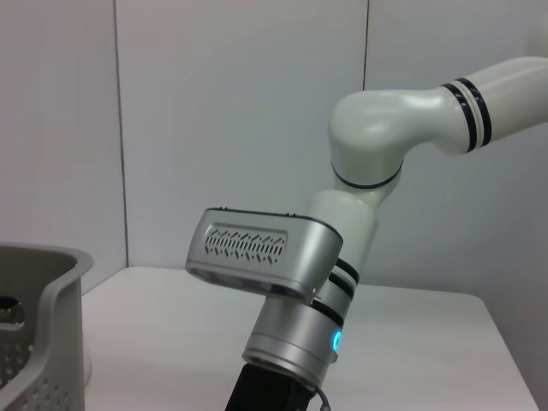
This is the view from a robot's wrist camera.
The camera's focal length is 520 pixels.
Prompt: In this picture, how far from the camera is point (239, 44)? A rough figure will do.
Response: 78cm.

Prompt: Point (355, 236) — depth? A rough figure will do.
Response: Close to 40cm.

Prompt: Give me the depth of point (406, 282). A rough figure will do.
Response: About 84cm.

